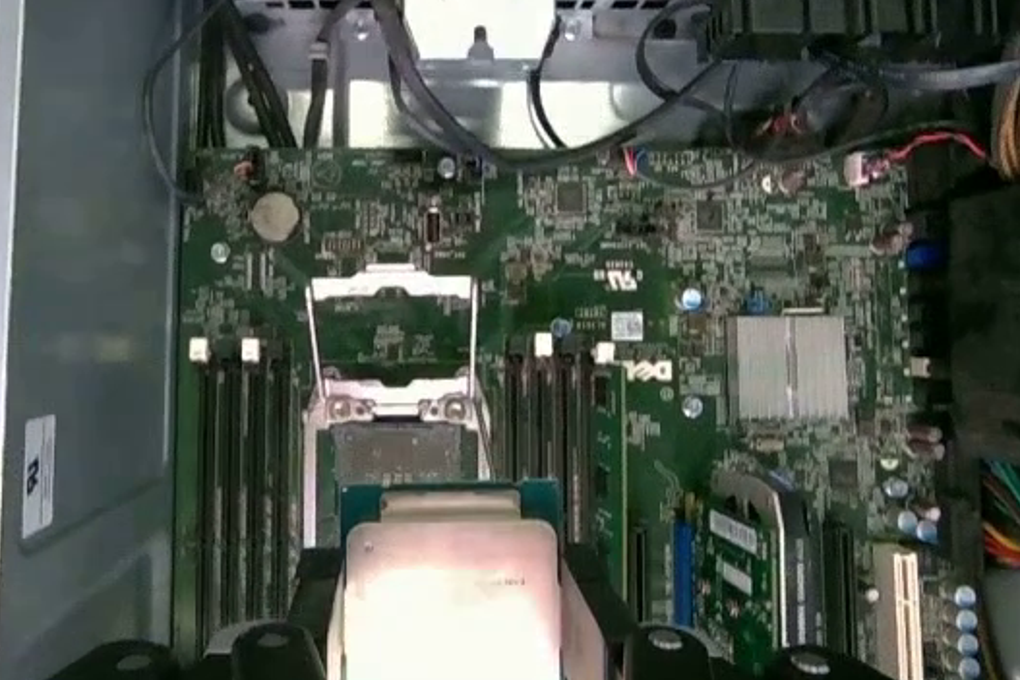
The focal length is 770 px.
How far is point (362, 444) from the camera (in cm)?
31.0
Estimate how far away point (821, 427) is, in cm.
31.2
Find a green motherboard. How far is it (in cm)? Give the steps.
Location: (626, 312)
Endpoints: (176, 400), (910, 412)
Apparent size = sqrt((910 - 176)^2 + (412 - 400)^2) = 734 px
Real size ≈ 30.1 cm
Depth = focal length * real size / apparent size = 770 * 30.1 / 734 = 31.6 cm
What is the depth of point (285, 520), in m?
0.307
